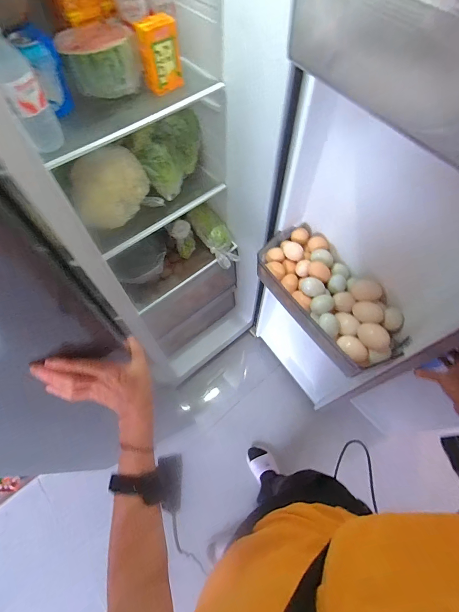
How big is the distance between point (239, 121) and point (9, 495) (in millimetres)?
1544

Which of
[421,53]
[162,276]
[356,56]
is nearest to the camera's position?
[421,53]

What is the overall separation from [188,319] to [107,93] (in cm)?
80.1

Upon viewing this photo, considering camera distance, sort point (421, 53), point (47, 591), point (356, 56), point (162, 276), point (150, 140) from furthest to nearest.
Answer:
point (47, 591) → point (162, 276) → point (150, 140) → point (356, 56) → point (421, 53)

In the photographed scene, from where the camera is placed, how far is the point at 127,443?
0.405 metres

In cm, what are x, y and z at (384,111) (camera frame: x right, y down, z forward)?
(15.5, -19.4, 29.7)

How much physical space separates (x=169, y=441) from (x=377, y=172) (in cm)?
120.0

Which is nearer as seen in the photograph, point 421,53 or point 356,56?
point 421,53

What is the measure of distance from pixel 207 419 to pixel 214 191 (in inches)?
37.13

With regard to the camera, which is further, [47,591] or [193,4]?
[47,591]

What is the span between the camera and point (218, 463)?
1.250 meters

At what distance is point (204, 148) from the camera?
2.671ft

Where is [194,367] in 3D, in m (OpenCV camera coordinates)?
(-0.158, 0.277, 1.351)

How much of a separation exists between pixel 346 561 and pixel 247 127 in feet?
2.450

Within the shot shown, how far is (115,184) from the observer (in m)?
0.704

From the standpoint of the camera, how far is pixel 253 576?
12.30 inches

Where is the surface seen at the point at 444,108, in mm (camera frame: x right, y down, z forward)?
(181, -166, 250)

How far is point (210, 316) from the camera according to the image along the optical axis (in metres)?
1.312

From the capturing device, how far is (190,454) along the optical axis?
1.242 metres

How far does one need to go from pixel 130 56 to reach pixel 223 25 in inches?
7.15

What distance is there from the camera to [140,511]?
1.155 feet

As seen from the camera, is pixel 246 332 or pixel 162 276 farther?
pixel 246 332

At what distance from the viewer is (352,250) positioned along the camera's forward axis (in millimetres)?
649
